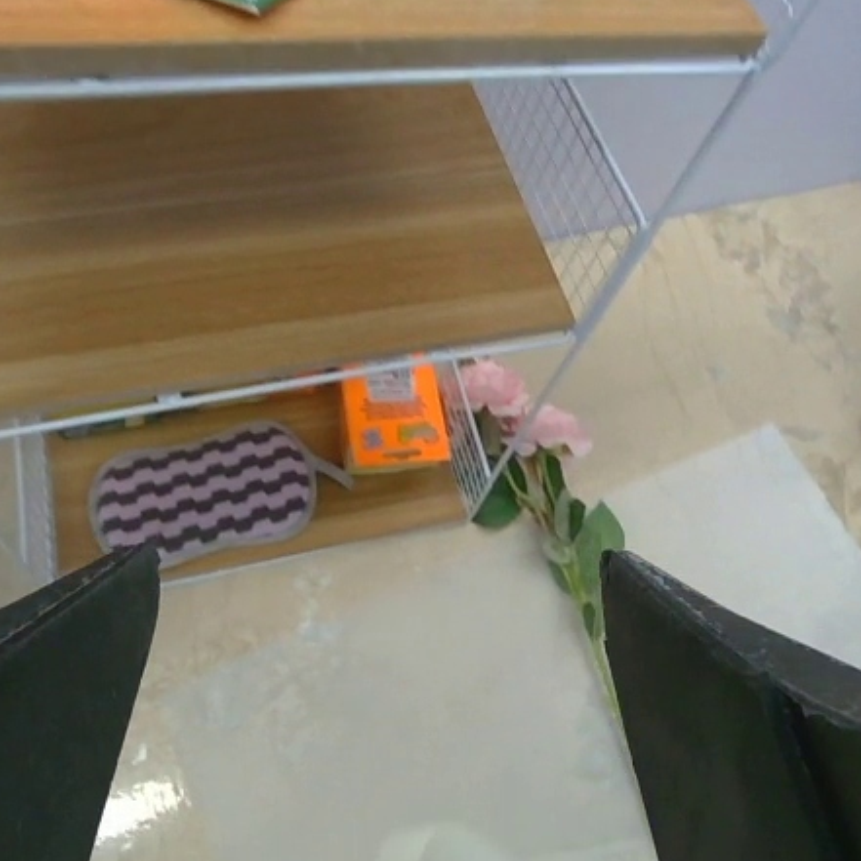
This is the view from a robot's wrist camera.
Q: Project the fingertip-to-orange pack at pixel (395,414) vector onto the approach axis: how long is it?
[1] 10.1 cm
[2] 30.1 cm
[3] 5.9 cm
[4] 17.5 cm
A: [2]
